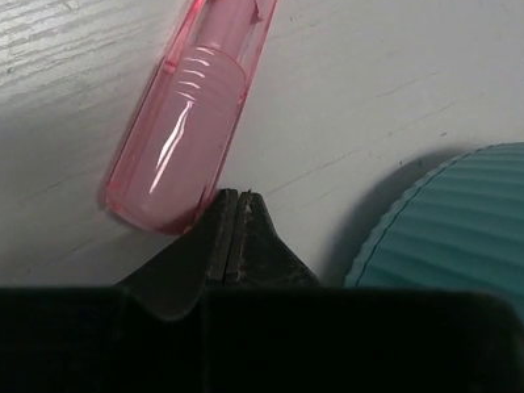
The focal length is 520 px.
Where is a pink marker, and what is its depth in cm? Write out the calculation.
Position in the image: (167, 171)
Opposite edges: (160, 65), (243, 101)
Span in pixels = √((243 − 160)² + (101 − 65)²) = 90 px
True span ≈ 2.6 cm
Distance = focal length × true span / span in pixels = 520 × 2.6 / 90 = 15.0 cm
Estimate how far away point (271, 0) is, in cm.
15.3
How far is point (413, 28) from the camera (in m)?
0.183
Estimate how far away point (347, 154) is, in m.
0.172
